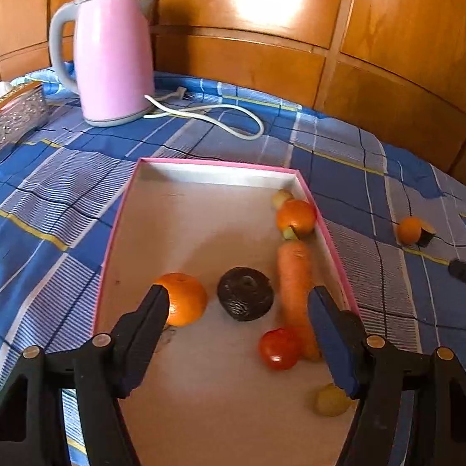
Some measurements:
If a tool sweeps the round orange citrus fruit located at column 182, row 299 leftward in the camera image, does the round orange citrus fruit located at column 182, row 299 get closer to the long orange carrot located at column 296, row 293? No.
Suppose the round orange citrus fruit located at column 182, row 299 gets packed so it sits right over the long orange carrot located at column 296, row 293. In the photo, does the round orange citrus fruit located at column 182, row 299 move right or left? Right.
